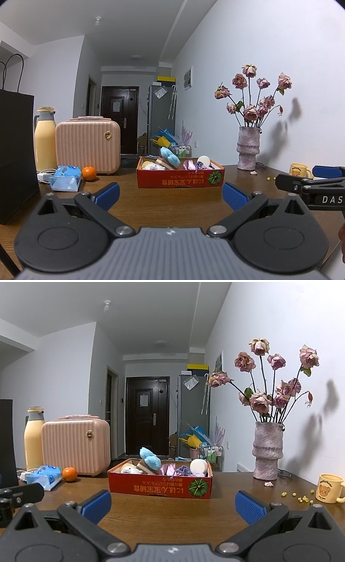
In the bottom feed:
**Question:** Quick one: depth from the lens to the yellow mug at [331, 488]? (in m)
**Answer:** 0.412m

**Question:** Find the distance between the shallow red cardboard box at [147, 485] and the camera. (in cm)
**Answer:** 55.6cm

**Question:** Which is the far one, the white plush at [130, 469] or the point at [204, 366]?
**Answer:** The point at [204, 366]

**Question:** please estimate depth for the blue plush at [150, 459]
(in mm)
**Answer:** 608mm

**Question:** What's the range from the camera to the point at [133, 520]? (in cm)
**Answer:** 40.3cm

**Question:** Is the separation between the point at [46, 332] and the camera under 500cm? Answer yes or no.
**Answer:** Yes

